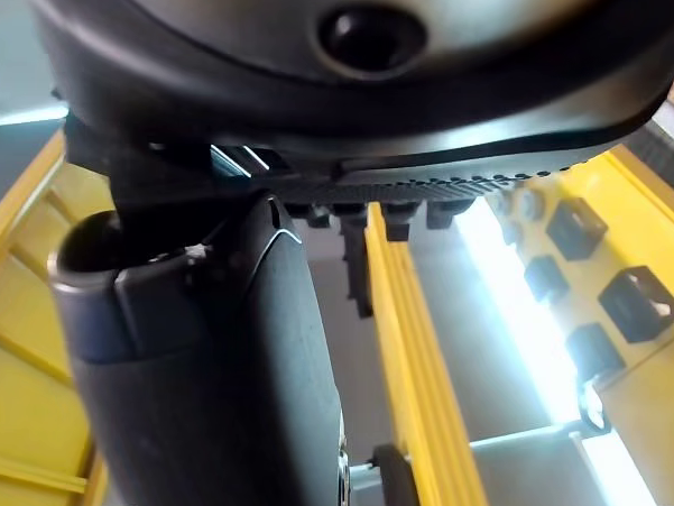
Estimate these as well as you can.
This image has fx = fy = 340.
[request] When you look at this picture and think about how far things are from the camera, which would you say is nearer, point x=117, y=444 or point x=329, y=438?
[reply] Point x=117, y=444, I think.
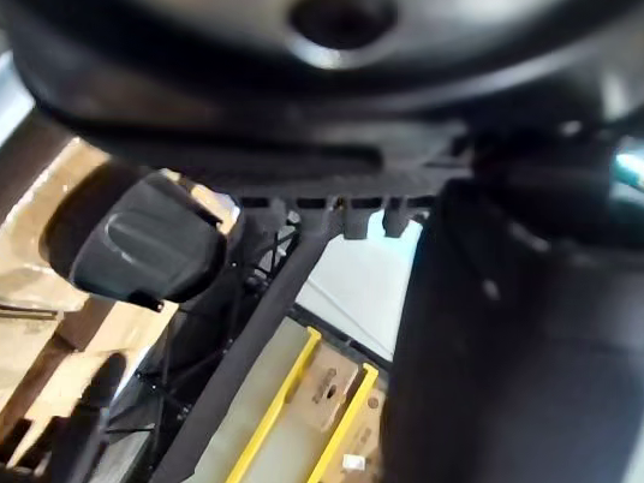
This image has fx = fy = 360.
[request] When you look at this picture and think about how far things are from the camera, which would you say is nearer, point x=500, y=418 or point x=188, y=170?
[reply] Point x=500, y=418, I think.
